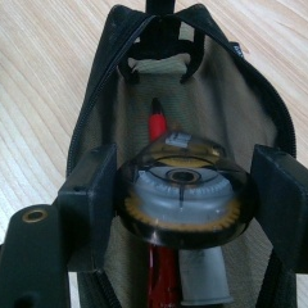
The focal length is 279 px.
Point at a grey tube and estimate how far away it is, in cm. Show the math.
Position in the image: (201, 280)
Edges: (181, 278), (225, 275)
Size in pixels = sqrt((225 - 181)**2 + (278 - 275)**2) = 44 px
Real size ~ 2.3 cm
Depth = focal length * real size / size in pixels = 279 * 2.3 / 44 = 14.6 cm
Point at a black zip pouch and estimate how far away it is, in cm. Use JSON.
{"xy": [91, 110], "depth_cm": 11.8}
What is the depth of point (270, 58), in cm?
22.6
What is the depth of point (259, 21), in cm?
24.2
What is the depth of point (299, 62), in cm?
22.5
